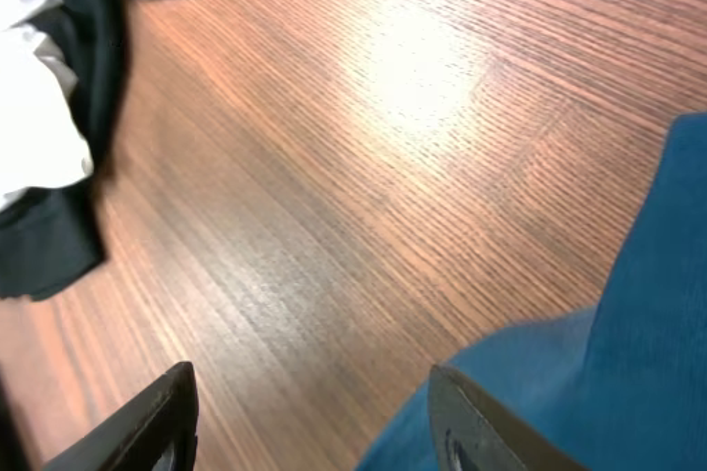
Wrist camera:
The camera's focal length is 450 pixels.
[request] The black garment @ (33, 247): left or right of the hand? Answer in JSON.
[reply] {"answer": "left"}
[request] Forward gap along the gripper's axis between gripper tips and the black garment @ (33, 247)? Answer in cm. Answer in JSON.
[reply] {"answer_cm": 25.2}
